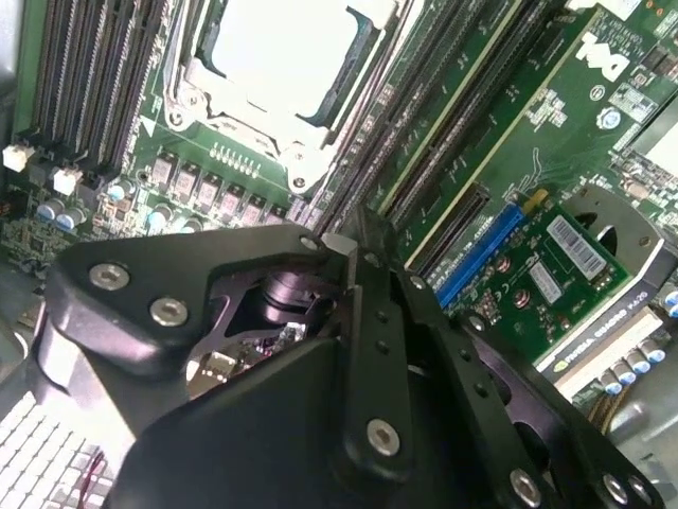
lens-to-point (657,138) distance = 155 mm
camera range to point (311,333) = 116 mm
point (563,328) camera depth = 127 mm
